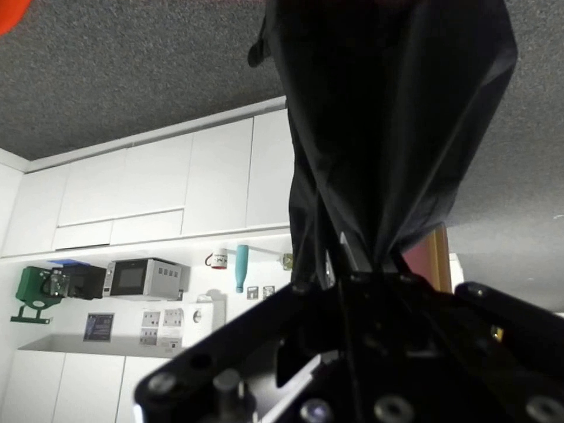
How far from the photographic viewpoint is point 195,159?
2.51 meters

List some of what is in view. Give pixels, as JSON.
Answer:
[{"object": "black cloth", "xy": [392, 117]}]

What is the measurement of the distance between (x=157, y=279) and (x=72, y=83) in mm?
1325

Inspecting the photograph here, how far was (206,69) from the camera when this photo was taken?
2.23 m

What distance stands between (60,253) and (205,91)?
5.116ft

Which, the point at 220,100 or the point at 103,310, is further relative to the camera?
the point at 103,310

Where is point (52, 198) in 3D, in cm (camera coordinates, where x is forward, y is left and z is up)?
(309.5, 176.1, 9.7)

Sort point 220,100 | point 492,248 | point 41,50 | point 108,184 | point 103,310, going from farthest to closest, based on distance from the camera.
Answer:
point 492,248 > point 103,310 > point 108,184 > point 220,100 > point 41,50

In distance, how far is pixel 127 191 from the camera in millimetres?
2721

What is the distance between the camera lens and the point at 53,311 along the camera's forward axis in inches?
138.57

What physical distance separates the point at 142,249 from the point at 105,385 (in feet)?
3.17

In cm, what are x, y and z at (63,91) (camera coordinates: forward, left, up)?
(248.0, 134.3, 74.0)

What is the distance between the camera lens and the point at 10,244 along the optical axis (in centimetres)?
317.4

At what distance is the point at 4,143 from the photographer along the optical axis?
3176mm

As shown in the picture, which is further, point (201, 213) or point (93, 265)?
point (93, 265)

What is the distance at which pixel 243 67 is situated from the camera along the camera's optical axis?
2.20 metres

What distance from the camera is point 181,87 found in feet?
7.85

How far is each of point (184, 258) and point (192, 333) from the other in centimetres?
51.9
